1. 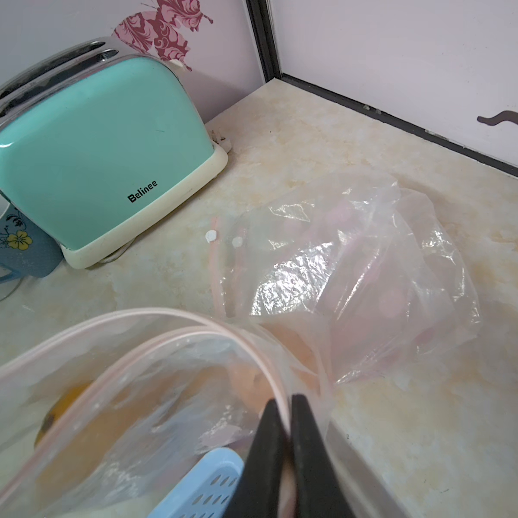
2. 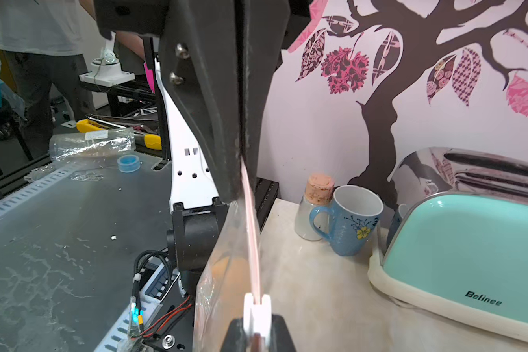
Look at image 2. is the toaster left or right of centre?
Right.
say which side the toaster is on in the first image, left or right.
Left.
